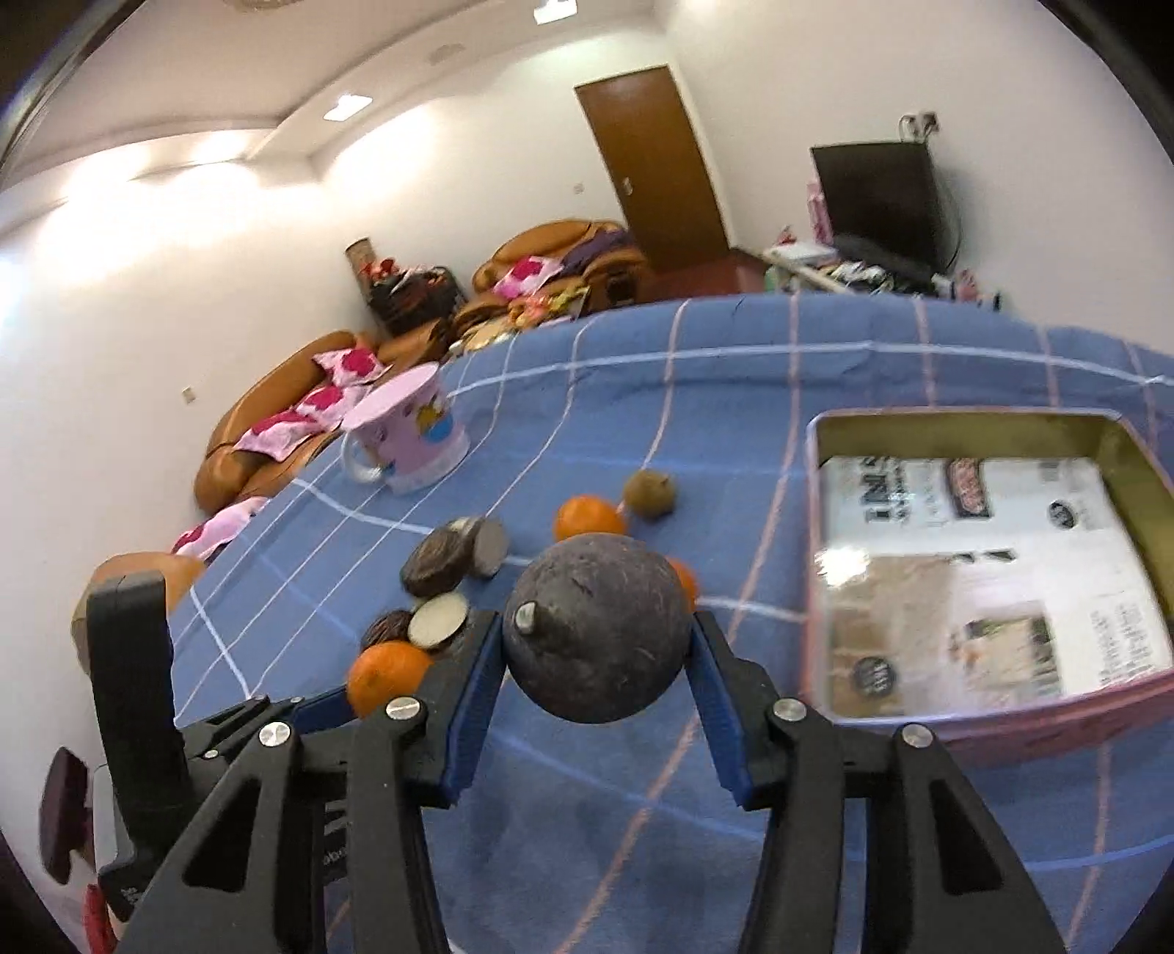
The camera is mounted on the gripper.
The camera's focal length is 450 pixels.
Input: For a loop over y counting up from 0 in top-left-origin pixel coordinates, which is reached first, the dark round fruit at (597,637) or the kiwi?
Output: The kiwi.
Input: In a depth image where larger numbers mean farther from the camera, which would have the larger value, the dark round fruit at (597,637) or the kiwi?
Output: The kiwi.
